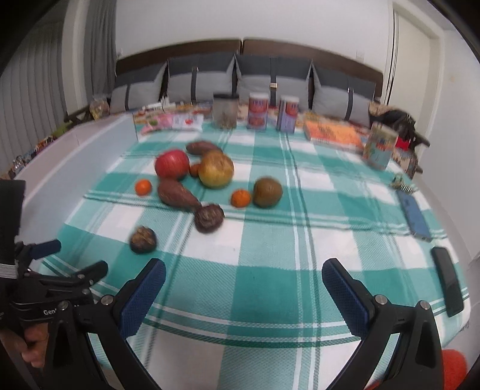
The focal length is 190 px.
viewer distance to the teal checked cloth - 7 inches
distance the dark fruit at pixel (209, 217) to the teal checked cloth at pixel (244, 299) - 5 inches
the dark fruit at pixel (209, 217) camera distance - 10 inches
